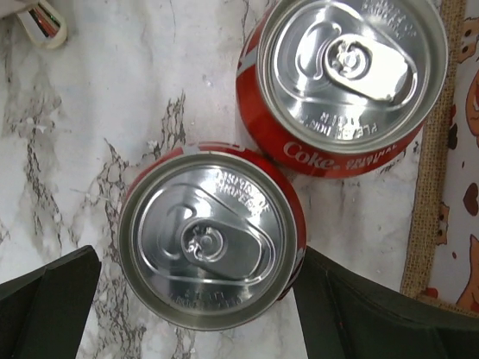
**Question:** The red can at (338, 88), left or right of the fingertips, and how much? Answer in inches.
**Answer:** Roughly 1.7in right.

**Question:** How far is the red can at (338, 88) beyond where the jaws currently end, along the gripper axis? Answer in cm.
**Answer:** Estimated 0.8cm.

